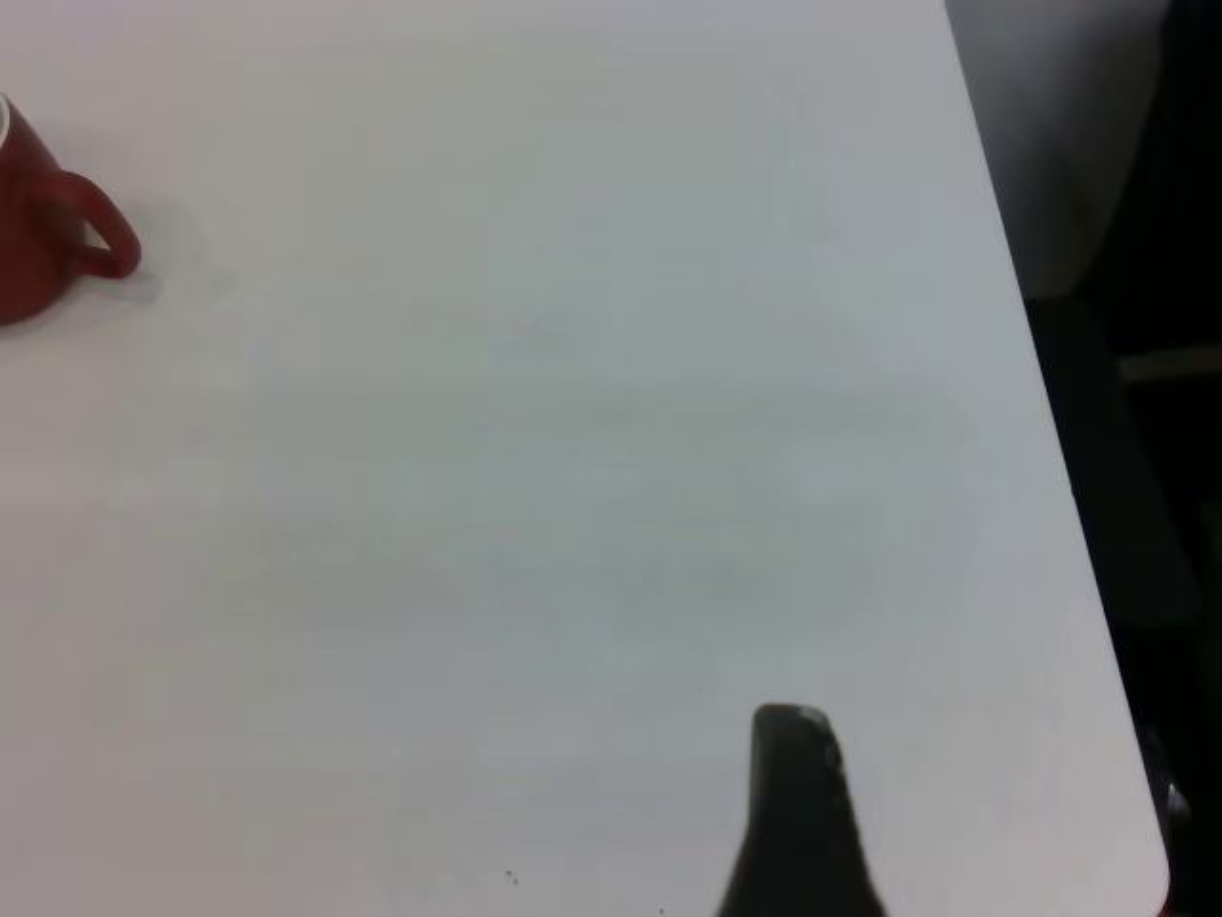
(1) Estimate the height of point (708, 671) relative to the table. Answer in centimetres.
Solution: approx. 0.0 centimetres
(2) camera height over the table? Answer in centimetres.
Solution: approx. 47.0 centimetres
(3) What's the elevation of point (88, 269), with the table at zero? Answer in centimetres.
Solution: approx. 1.6 centimetres
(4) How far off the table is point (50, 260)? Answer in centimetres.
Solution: approx. 3.7 centimetres
